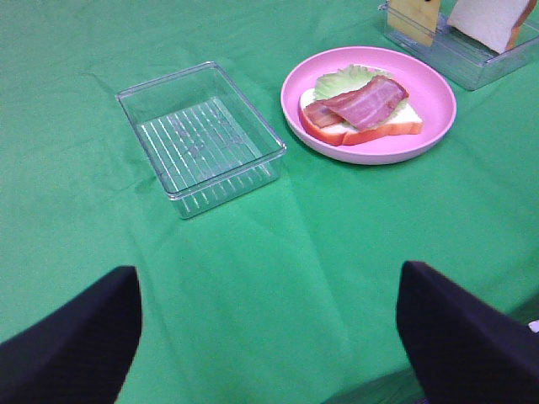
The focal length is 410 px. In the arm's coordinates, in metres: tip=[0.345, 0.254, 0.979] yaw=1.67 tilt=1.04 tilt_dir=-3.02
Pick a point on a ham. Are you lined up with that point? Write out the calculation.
Ham: at (365, 107)
Where the gripper would land if lowered vertically: below the image
Gap right in the image ≈ 0.114 m
Gap up in the image ≈ 0.330 m
Image right, in the arm's axes = (cos(yaw), sin(yaw)) = (cos(1.67), sin(1.67)) = (-0.099, 0.995)
Image up, in the arm's axes = (-sin(yaw), cos(yaw)) = (-0.995, -0.099)
Move = gap right · image right + gap up · image up = 0.114 · (-0.099, 0.995) + 0.330 · (-0.995, -0.099) = (-0.340, 0.081) m
New position = tip + move = (0.345, 0.254) + (-0.340, 0.081) = (0.005, 0.335) m
Distance to move = √((-0.340)² + 0.081²) = 0.350 m
Lined up (within 0.02 m)? 0.350 ≥ 0.02, so no
